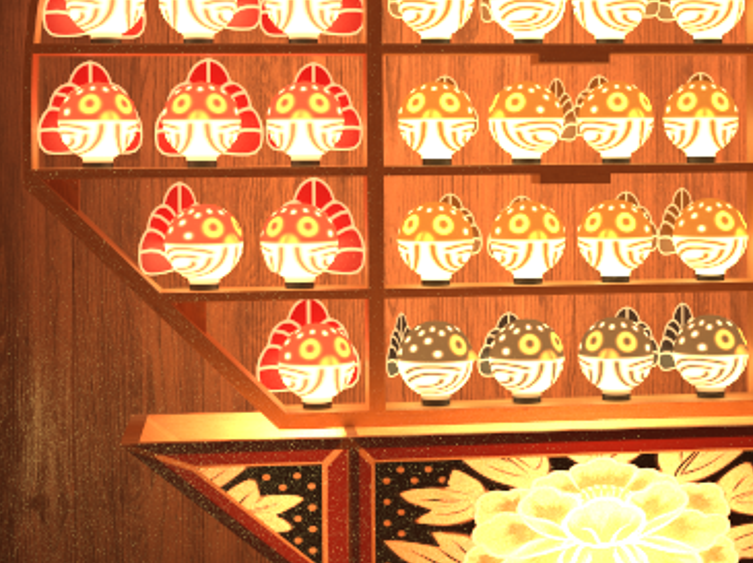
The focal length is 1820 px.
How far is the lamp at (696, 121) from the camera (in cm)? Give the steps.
Edge pixels: (672, 92), (726, 146)
True size ≈ 14.2 cm
Apparent size = √((726 − 672)² + (146 − 92)²) = 76 px
Distance from the camera = focal length × true size / apparent size = 1820 × 14.2 / 76 = 340.1 cm
